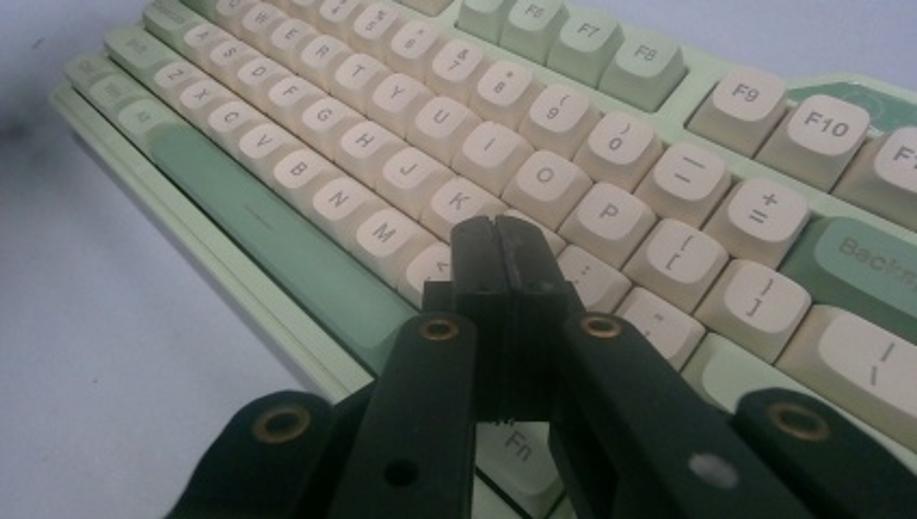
**What's the grasp width for the space bar?**
1.7 cm.

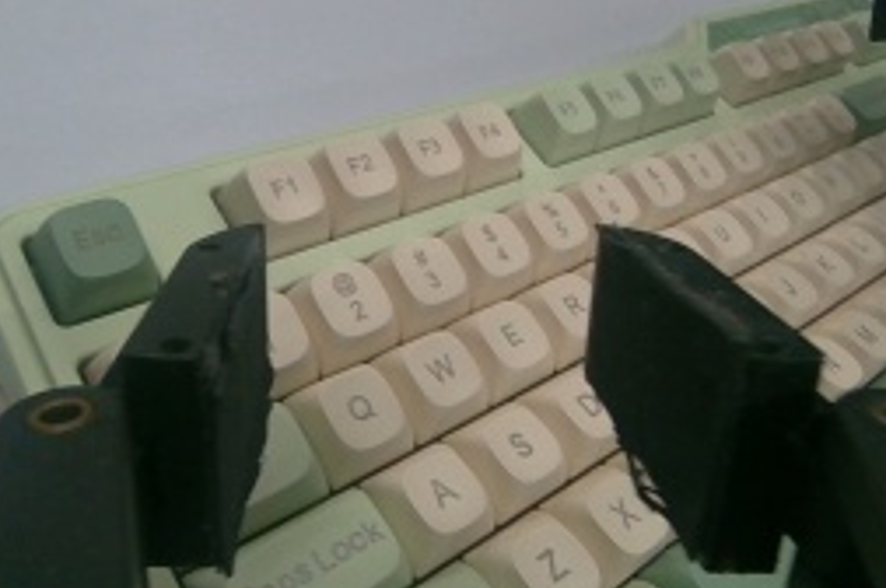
**What's the grasp width for the green Esc key?**
1.8 cm.

